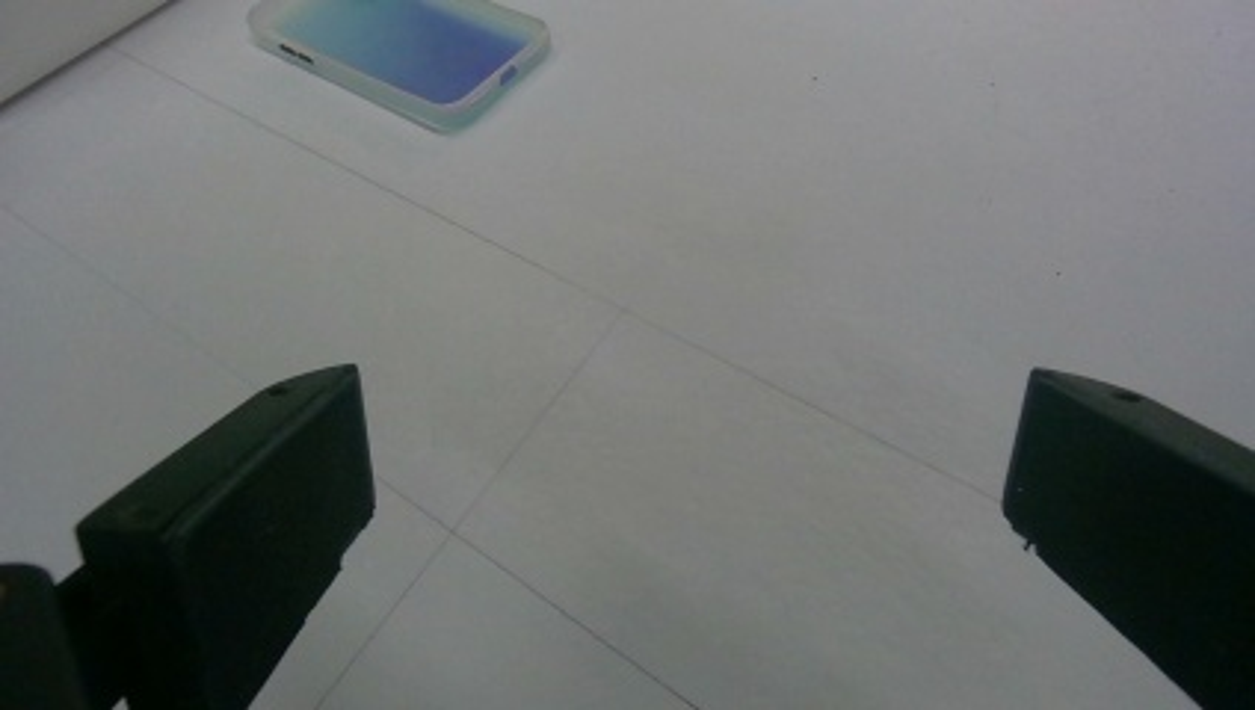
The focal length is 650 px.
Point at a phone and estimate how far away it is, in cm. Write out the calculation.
Location: (401, 45)
Edge pixels: (297, 66), (534, 66)
Apparent size = 534 − 297 = 237 px
Actual size ≈ 11.7 cm
Distance = focal length × actual size / apparent size = 650 × 11.7 / 237 = 32.1 cm
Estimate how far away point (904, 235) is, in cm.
23.4
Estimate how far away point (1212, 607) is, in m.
0.065
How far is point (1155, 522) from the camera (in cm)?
7.1
